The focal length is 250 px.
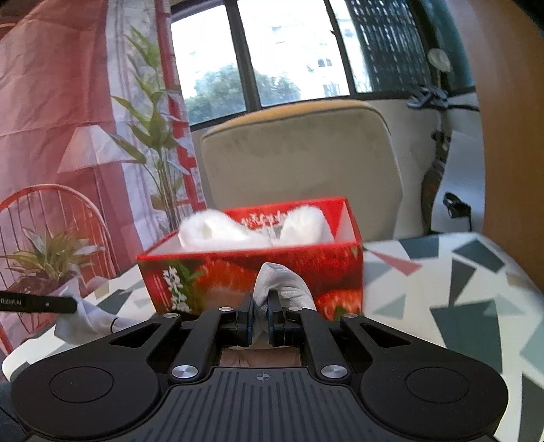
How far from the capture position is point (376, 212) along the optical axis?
571mm

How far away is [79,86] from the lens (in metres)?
0.509

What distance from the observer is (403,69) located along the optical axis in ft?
4.869

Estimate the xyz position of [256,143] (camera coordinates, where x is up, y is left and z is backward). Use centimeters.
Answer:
(19.7, 0.7, -50.8)

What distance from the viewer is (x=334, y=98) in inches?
66.00

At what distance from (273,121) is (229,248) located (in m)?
0.284

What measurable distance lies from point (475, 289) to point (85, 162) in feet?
3.096

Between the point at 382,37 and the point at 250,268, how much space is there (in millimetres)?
2265

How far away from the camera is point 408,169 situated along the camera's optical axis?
1.564m

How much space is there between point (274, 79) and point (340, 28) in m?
0.751

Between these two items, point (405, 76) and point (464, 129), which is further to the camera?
point (405, 76)

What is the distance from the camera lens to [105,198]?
65.1cm

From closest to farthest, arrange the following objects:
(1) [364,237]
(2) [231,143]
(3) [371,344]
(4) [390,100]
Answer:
(3) [371,344], (2) [231,143], (1) [364,237], (4) [390,100]

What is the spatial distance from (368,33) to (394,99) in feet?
2.255

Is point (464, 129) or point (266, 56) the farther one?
point (266, 56)

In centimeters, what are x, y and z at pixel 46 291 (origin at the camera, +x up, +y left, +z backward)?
(-13.4, 53.4, -45.7)

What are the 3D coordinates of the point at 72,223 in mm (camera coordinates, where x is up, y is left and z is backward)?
(38, 501, -546)

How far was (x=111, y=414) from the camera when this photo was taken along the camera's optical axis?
37 millimetres

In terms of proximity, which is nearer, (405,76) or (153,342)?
(153,342)

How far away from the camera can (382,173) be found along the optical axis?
510 millimetres

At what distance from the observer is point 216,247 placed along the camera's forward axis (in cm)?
34.6

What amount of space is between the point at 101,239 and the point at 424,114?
6.410 ft

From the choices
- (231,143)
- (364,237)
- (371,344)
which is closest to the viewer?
(371,344)
